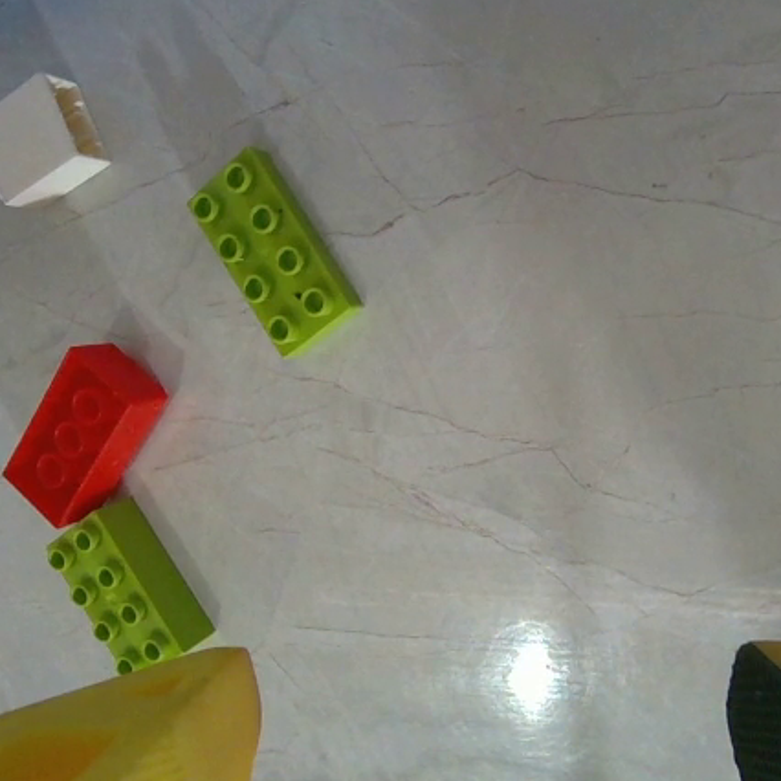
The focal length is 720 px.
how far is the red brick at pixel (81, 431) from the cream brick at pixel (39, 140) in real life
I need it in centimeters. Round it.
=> About 10 centimeters
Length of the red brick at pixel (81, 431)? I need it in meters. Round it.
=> About 0.07 meters
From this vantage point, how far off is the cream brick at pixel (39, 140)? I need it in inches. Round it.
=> About 10 inches
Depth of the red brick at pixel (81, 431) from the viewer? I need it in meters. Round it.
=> About 0.26 meters
